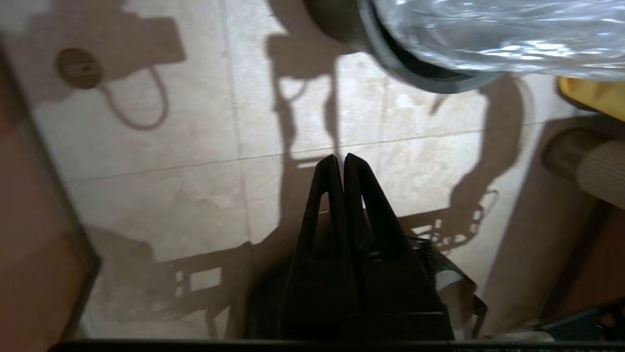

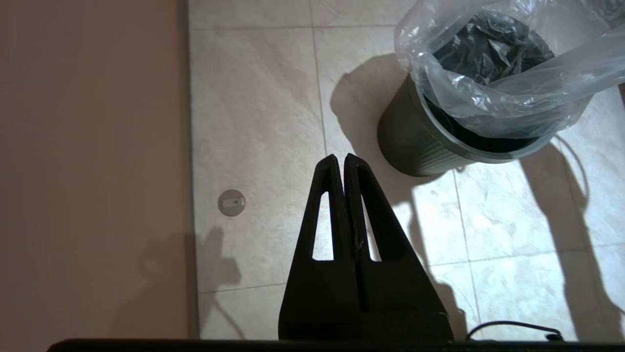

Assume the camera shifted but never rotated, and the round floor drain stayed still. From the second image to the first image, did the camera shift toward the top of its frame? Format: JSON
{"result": "no"}
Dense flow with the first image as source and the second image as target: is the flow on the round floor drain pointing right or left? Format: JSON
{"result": "right"}
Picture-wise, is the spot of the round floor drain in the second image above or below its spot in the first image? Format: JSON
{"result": "below"}
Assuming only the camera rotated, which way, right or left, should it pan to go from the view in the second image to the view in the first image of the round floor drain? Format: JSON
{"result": "right"}
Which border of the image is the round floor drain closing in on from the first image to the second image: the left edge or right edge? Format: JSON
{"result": "right edge"}
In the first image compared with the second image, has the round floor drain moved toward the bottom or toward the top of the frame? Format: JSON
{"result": "toward the top"}
